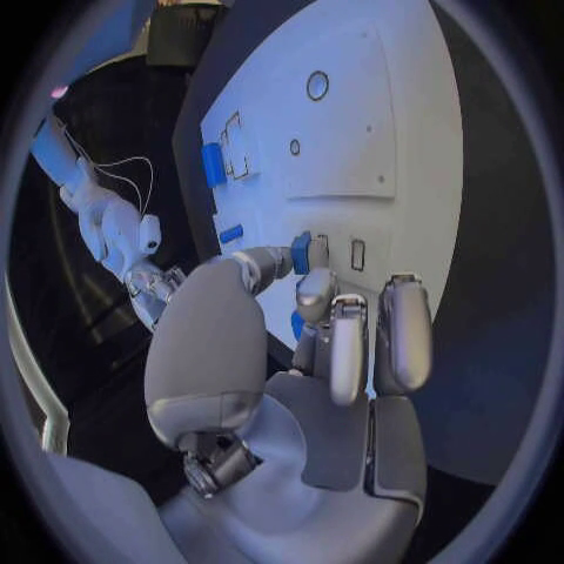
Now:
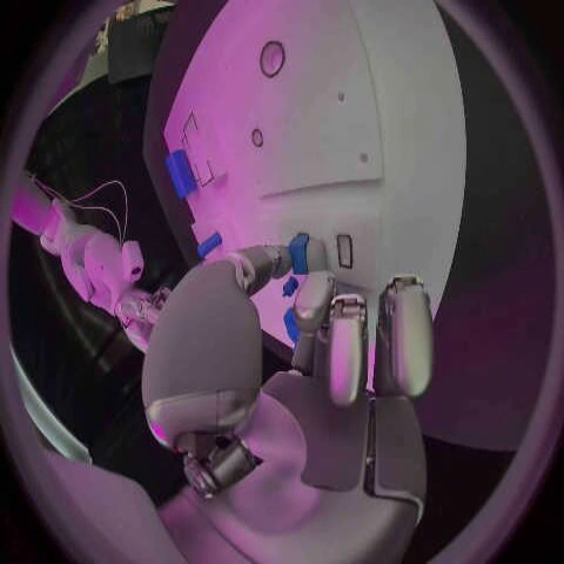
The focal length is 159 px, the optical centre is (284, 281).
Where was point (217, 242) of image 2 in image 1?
[238, 234]
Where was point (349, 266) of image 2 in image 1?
[360, 268]
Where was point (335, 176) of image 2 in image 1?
[356, 190]
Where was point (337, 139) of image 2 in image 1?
[361, 161]
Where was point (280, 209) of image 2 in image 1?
[305, 212]
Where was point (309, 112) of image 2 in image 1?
[342, 135]
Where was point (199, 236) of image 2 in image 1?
[220, 225]
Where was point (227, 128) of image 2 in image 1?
[267, 133]
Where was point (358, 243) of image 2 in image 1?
[369, 250]
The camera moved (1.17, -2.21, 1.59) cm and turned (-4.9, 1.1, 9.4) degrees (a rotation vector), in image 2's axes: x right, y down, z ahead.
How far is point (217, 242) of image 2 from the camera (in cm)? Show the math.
Match in image 1: (238, 234)
Lens distortion: too large to triangulate
Depth ≈ 22.4 cm
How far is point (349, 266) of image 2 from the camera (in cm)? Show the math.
Match in image 1: (360, 268)
Lens distortion: too large to triangulate
Depth ≈ 12.3 cm
